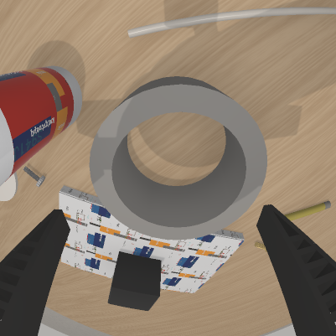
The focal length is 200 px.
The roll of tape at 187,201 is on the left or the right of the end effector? right
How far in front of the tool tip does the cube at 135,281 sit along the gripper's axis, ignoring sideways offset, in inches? ~1.2 inches
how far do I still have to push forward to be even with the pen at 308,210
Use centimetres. ~6.3 centimetres
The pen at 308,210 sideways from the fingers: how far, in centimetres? 15.8 centimetres to the right
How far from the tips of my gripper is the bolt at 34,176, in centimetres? ~14.2 centimetres
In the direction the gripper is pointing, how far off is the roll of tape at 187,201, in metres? ~0.054 metres
